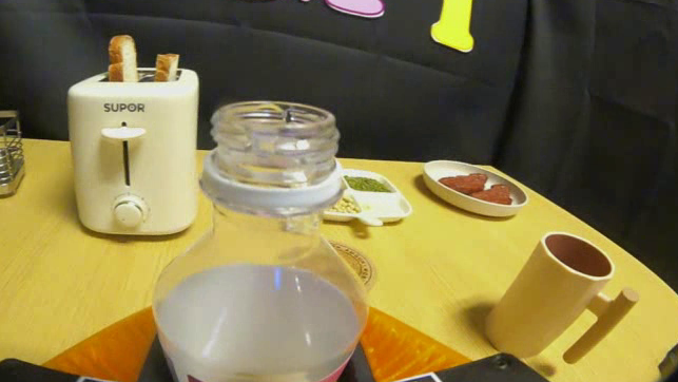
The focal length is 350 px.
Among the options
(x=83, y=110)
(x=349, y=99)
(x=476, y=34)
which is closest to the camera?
(x=83, y=110)

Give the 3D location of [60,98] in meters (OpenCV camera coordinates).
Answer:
(-0.522, -0.196, 0.478)

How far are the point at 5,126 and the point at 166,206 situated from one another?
23.9 centimetres

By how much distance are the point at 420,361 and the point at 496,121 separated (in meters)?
1.114

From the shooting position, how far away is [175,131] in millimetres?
268

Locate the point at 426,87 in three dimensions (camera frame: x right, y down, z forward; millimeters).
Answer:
(239, -300, 849)

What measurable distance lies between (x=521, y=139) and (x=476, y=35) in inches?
17.31

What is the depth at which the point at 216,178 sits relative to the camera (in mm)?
77

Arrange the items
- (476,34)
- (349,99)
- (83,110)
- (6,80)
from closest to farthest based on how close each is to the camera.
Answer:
(83,110)
(6,80)
(349,99)
(476,34)

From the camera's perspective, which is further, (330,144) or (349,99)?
(349,99)

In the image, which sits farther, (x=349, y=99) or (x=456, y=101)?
(x=456, y=101)

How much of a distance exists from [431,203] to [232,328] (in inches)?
19.25

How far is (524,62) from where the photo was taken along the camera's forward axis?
100.4 cm

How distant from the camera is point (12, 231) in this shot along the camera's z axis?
22.3 cm

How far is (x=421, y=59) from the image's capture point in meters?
0.807

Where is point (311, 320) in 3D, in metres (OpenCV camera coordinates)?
(-0.006, 0.040, 0.088)

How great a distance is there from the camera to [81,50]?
0.459 meters

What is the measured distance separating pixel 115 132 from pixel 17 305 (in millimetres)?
183

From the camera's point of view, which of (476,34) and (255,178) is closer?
(255,178)

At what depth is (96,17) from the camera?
0.445 meters

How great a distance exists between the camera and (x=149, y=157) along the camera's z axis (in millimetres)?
264

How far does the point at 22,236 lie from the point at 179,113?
0.213 m

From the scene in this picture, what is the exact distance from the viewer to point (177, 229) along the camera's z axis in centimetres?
30.9
